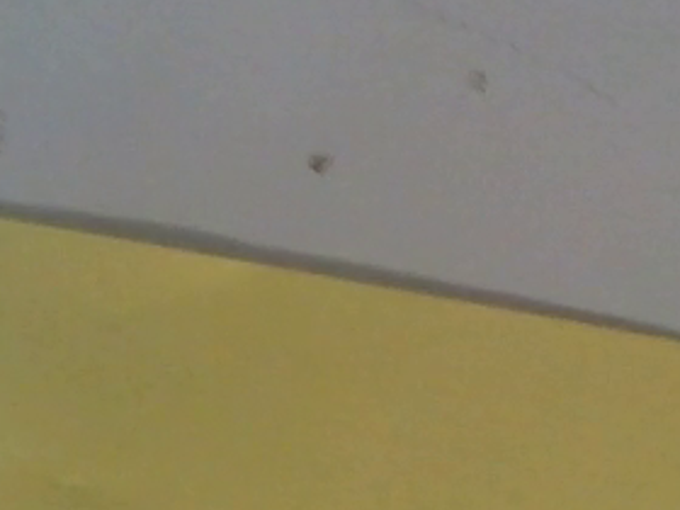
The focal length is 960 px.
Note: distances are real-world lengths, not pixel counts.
| point (489, 319) ↔ point (27, 219) distance | 2.2 inches |
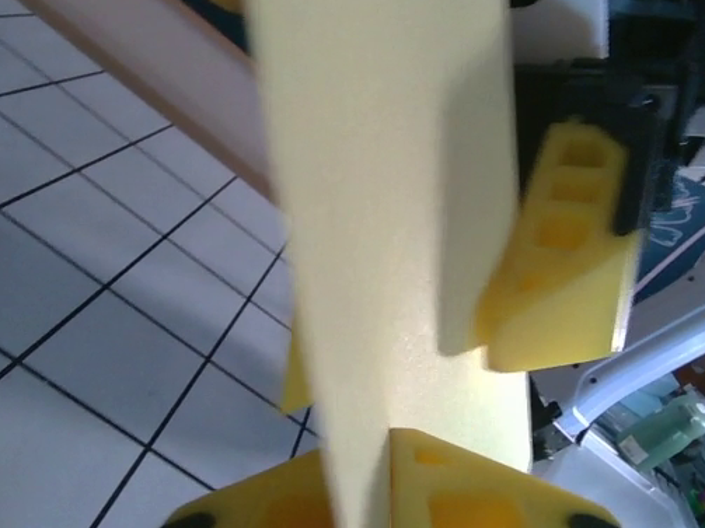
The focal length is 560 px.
| point (18, 406) ↔ point (48, 436) distance | 1.0 inches |
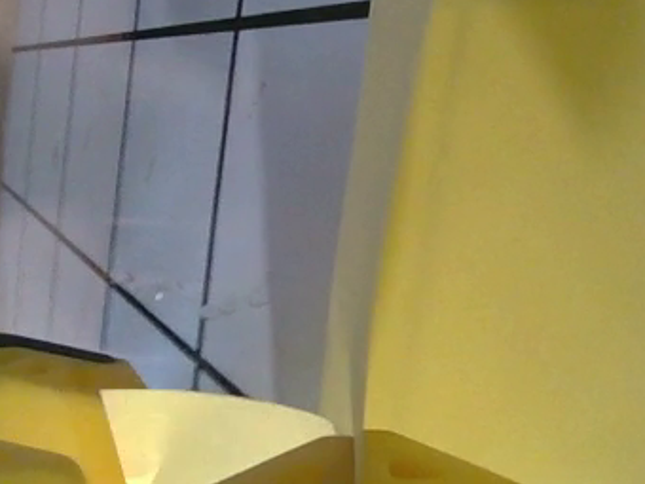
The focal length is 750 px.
| point (82, 376) ↔ point (215, 226) distance | 3.0 inches |
